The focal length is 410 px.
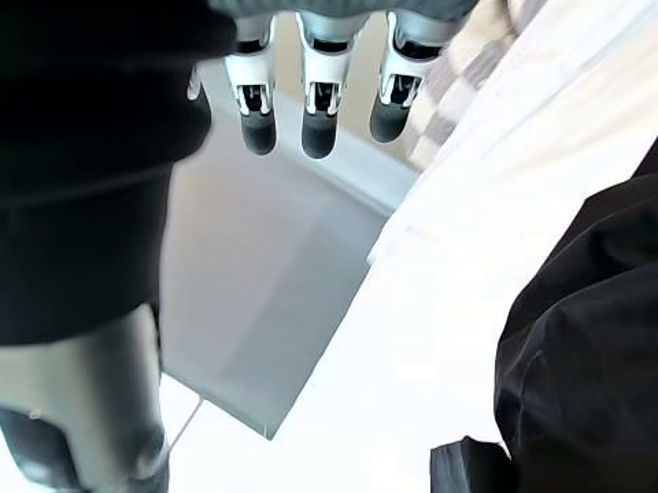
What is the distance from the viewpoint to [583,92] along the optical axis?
0.420 meters

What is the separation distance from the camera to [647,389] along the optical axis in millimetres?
143

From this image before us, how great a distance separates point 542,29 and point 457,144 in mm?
272

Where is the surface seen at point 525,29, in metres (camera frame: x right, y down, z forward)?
(0.299, -0.333, 0.664)

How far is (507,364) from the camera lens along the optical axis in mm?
217

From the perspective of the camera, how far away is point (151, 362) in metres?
0.069

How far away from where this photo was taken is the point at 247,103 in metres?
0.157

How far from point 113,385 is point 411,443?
1.120ft

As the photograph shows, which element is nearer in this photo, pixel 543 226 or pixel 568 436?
pixel 568 436

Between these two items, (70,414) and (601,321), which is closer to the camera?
(70,414)

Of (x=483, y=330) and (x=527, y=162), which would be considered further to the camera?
(x=527, y=162)

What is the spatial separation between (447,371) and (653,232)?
20.7 cm

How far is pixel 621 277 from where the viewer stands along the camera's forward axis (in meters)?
0.177

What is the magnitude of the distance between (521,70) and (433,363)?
46.5cm

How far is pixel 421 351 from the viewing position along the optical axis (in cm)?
43.9

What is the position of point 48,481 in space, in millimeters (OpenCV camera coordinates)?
(-47, 40, 66)

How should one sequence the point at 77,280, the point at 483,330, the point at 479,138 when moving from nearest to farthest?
the point at 77,280, the point at 483,330, the point at 479,138

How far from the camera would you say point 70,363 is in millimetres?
58

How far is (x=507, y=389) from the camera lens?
0.202m

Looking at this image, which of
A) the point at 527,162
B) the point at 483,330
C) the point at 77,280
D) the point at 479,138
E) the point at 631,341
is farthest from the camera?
the point at 479,138

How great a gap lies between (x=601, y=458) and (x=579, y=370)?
33mm

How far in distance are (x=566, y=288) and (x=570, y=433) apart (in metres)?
0.095

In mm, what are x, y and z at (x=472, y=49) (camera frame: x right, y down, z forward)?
(284, -394, 860)
